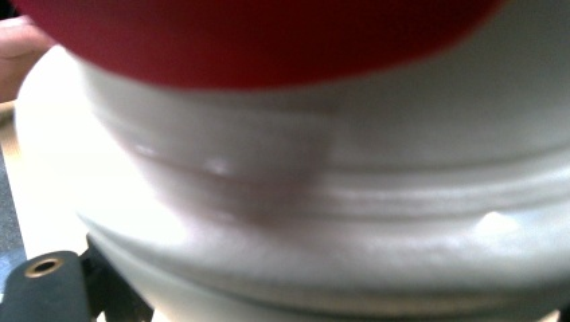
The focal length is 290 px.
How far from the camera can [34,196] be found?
24.4cm

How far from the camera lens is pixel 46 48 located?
26.7 cm

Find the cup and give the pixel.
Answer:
(335, 193)

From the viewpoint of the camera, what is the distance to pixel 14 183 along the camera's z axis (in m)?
0.257

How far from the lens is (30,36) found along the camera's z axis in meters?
0.258
